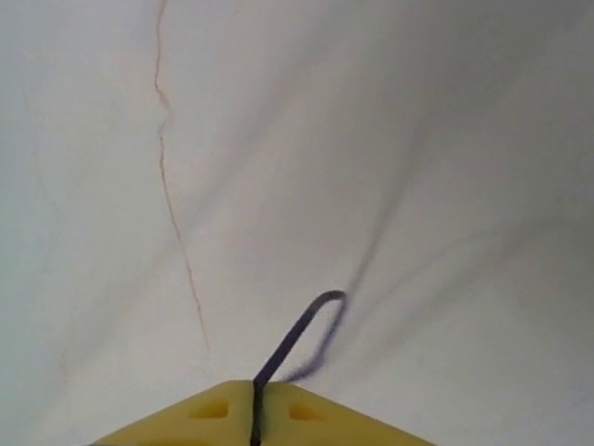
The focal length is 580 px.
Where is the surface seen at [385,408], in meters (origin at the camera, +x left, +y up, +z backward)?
(-0.022, -0.046, -0.145)

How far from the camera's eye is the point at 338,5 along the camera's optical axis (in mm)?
136

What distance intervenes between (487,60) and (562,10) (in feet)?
0.051

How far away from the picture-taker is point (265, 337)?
168 millimetres

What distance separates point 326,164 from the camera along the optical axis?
0.145m

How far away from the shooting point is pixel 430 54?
124 mm

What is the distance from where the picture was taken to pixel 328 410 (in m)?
0.080

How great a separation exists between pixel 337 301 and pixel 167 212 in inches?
2.74

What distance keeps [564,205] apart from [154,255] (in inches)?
5.15

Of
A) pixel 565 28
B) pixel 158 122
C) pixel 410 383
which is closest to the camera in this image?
pixel 565 28

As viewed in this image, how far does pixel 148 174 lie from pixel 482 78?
4.54 inches

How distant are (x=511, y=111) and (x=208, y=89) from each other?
88mm

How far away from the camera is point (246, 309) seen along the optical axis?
17.1 cm

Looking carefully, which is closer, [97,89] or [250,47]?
[250,47]

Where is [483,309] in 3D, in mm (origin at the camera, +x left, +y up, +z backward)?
(-39, -18, -126)

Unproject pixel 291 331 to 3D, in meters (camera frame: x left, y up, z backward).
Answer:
(0.002, -0.030, -0.161)

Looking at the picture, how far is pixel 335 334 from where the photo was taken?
0.498ft

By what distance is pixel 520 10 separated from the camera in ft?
0.365

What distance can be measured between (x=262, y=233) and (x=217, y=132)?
33 mm

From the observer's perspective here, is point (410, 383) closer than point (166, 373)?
Yes

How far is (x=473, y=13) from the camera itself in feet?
0.383

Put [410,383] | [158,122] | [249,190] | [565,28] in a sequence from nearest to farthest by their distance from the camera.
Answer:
[565,28], [410,383], [249,190], [158,122]
